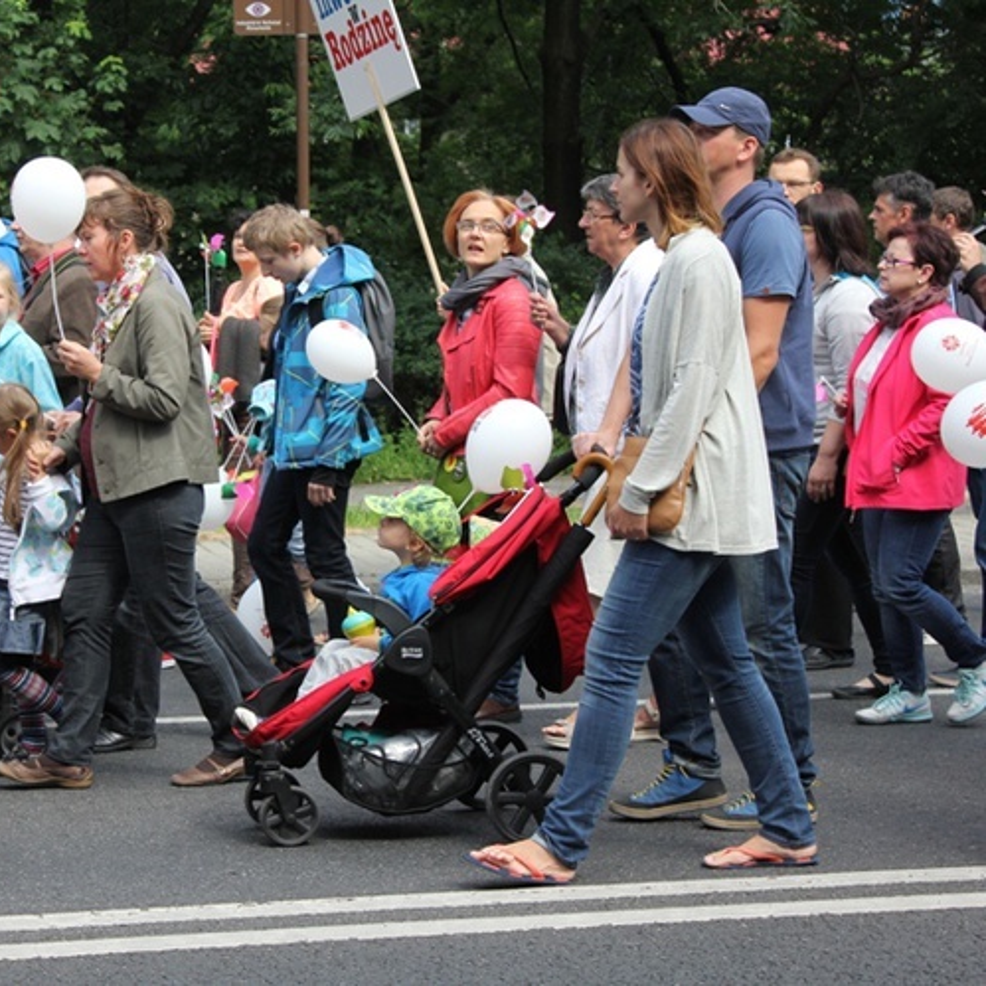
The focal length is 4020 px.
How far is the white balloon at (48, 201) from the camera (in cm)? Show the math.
Endpoints: (48, 156), (48, 245)
Physical size ~ 29.8 cm
Size in the image = 245 - 156 = 89 px
Distance from the camera = focal length * physical size / size in the image = 4020 * 29.8 / 89 = 1346.0 cm
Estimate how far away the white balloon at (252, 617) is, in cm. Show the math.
Endpoints: (253, 580), (268, 654)
Physical size ~ 32.4 cm
Size in the image = sqrt((268 - 253)**2 + (654 - 580)**2) = 76 px
Distance from the camera = focal length * physical size / size in the image = 4020 * 32.4 / 76 = 1713.8 cm
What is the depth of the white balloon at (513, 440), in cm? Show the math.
Endpoints: (501, 400), (501, 491)
Physical size ~ 31.4 cm
Size in the image = 491 - 400 = 91 px
Distance from the camera = focal length * physical size / size in the image = 4020 * 31.4 / 91 = 1387.1 cm
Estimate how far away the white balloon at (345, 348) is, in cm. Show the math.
Endpoints: (305, 352), (375, 352)
Physical size ~ 26.2 cm
Size in the image = 375 - 305 = 70 px
Distance from the camera = focal length * physical size / size in the image = 4020 * 26.2 / 70 = 1504.6 cm
